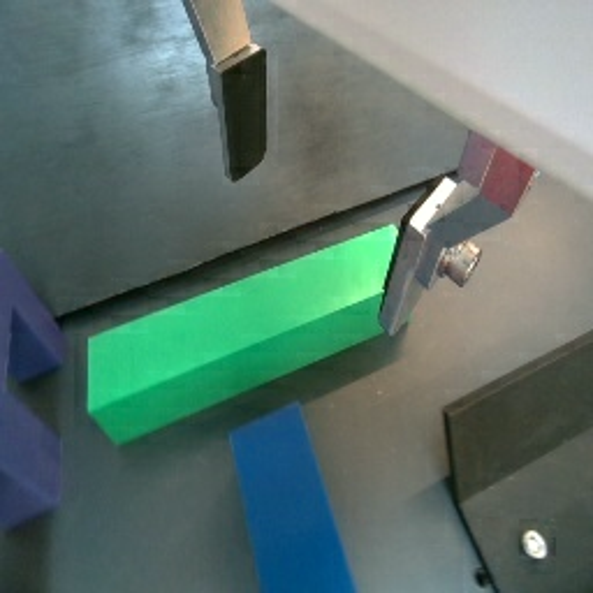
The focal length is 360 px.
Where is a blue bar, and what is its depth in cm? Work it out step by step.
Location: (293, 531)
Opposite edges: (247, 519), (325, 496)
Span in the image = √((325 − 247)² + (519 − 496)²) = 81 px
True span ≈ 3.6 cm
Depth = focal length × true span / span in the image = 360 × 3.6 / 81 = 16.0 cm
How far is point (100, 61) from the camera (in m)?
0.250
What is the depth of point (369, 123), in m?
0.290
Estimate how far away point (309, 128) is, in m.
0.281
